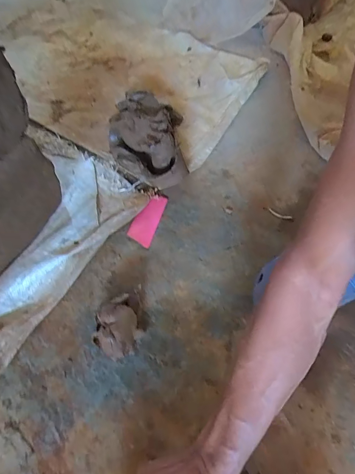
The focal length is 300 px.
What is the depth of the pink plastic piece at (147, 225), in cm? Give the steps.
Opposite edges: (162, 195), (142, 246)
Actual size ≈ 10.5 cm
Size in pixels = sqrt((162 - 142)^2 + (246 - 195)^2) = 55 px
Distance from the camera = focal length * actual size / size in pixels = 300 * 10.5 / 55 = 57.3 cm
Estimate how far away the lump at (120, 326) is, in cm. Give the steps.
Opposite edges: (117, 296), (117, 359)
Actual size ≈ 9.7 cm
Size in pixels = 359 - 296 = 63 px
Distance from the camera = focal length * actual size / size in pixels = 300 * 9.7 / 63 = 46.2 cm
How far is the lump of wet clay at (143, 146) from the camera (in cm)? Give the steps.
Opposite edges: (147, 91), (148, 185)
Actual size ≈ 19.2 cm
Size in pixels = sqrt((148 - 147)^2 + (185 - 91)^2) = 94 px
Distance from the camera = focal length * actual size / size in pixels = 300 * 19.2 / 94 = 61.3 cm
